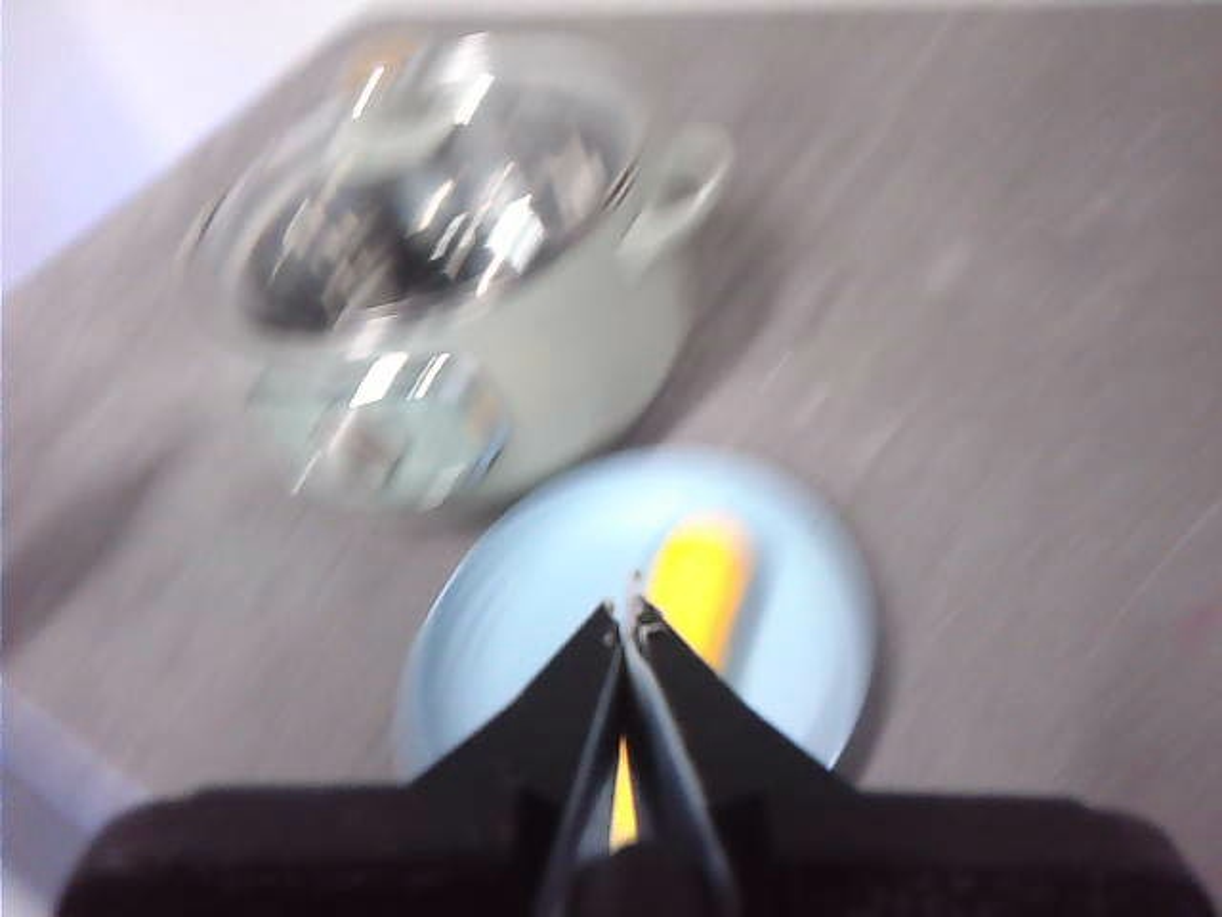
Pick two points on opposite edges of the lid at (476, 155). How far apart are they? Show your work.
True size ≈ 23.5 cm
Edge pixels: (228, 308), (617, 69)
Size in pixels = √((617 - 228)² + (308 - 69)²) = 457 px
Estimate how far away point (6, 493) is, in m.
0.582
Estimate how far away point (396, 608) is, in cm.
44.4
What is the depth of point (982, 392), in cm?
45.0
